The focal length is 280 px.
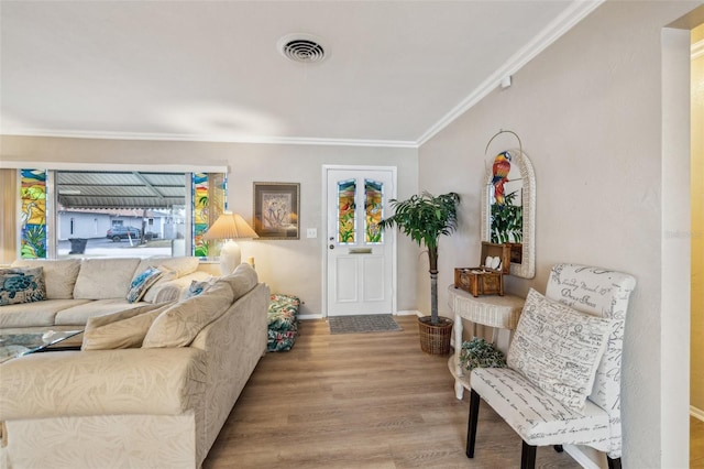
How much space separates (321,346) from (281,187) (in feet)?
6.66

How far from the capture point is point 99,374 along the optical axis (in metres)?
1.15

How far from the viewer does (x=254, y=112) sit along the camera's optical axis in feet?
9.38

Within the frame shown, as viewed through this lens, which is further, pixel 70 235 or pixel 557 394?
pixel 70 235

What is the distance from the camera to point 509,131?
6.66 feet

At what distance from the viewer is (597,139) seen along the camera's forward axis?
140cm

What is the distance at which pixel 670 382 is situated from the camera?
1.16m

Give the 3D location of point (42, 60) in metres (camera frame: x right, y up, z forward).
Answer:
(-2.14, 1.20, 1.96)

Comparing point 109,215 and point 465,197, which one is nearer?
point 465,197

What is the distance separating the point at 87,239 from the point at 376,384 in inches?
155

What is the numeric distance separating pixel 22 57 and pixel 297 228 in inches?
103

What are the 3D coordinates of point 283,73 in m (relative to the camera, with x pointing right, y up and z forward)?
(-0.51, 1.20, 2.12)

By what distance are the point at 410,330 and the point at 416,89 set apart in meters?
2.53

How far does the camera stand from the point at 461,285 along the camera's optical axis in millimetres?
2098

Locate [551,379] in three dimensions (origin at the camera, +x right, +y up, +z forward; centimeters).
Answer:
(88, -64, 126)

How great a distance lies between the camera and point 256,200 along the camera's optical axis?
370 centimetres

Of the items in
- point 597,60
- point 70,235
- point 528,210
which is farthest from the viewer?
point 70,235

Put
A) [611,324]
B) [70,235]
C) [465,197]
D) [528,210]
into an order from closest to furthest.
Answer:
[611,324], [528,210], [465,197], [70,235]

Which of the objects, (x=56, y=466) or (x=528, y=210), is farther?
(x=528, y=210)

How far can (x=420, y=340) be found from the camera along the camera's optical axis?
2.78 m

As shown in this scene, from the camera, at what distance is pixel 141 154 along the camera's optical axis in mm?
3512

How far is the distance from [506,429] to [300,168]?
3287mm

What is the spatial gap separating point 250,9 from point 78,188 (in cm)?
354
